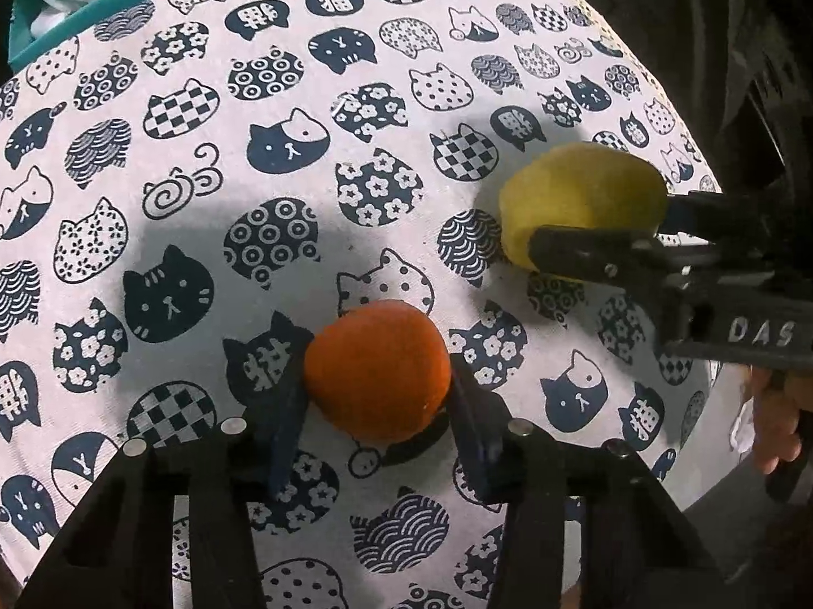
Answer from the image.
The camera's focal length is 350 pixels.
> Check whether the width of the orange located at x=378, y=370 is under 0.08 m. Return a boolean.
true
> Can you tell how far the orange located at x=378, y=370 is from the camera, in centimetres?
Depth: 9.0 cm.
